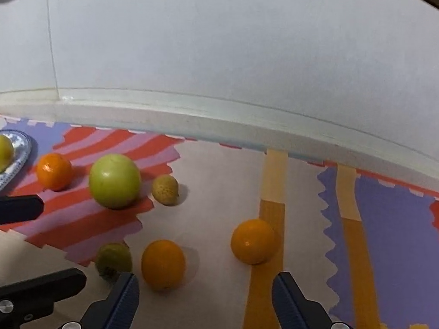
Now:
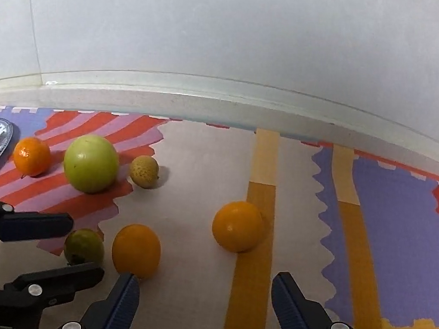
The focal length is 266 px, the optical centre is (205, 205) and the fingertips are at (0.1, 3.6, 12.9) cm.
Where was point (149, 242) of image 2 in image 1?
[174, 256]
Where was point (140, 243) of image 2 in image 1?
[166, 256]
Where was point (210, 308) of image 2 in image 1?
[229, 314]
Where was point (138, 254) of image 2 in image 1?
[165, 267]
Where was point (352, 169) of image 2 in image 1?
[354, 187]
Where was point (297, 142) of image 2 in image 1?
[304, 162]
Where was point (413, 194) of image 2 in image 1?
[412, 210]
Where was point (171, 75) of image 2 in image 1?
[186, 96]
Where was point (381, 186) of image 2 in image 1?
[381, 202]
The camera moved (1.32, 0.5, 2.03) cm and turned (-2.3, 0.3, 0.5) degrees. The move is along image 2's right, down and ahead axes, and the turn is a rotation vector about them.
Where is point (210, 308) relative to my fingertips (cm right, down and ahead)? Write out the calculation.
Same point in image 1: (229, 314)
Lens distortion: too large to triangulate
Depth ≈ 15.4 cm
Right of the camera ≈ 0.3 cm
Down from the camera ≈ 6.3 cm
Offset = (right, down, depth) − fingertips = (0.3, 6.3, 15.4) − (0.1, 3.6, 12.9) = (0.2, 2.7, 2.5) cm
Would the fingertips close on that exact spot? no
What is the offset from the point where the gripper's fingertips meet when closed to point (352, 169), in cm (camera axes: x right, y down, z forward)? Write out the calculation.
Same point in image 1: (354, 187)
Lens distortion: too large to triangulate
Depth ≈ 25.4 cm
Right of the camera ≈ 15.9 cm
Down from the camera ≈ -3.9 cm
Offset = (right, down, depth) − fingertips = (15.9, -3.9, 25.4) − (0.1, 3.6, 12.9) = (15.8, -7.5, 12.5) cm
Would the fingertips close on that exact spot? no
